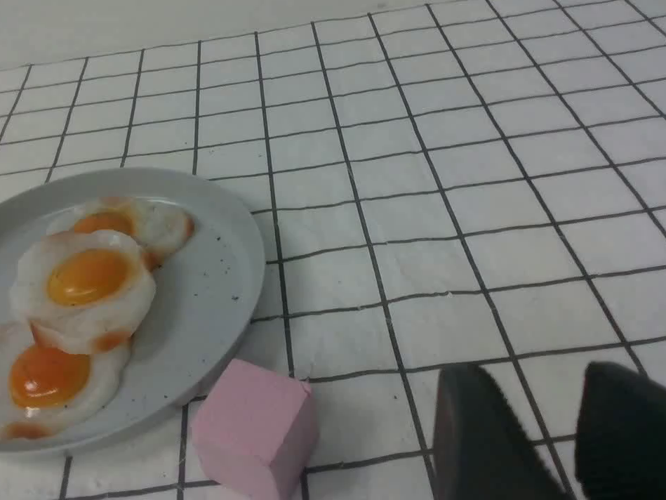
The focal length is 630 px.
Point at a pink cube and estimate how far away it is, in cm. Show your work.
Position in the image: (255, 426)
Edges: (200, 405), (309, 455)
Apparent size = sqrt((309 - 200)^2 + (455 - 405)^2) = 120 px
Actual size ≈ 4.6 cm
Depth = focal length * actual size / apparent size = 630 * 4.6 / 120 = 24.1 cm
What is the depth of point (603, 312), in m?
0.28
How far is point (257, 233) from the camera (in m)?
0.33
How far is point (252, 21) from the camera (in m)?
0.54
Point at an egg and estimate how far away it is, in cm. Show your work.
Position in the image: (86, 282)
Edges: (9, 296), (155, 288)
Apparent size = sqrt((155 - 9)^2 + (296 - 288)^2) = 146 px
Actual size ≈ 7.4 cm
Depth = focal length * actual size / apparent size = 630 * 7.4 / 146 = 31.9 cm
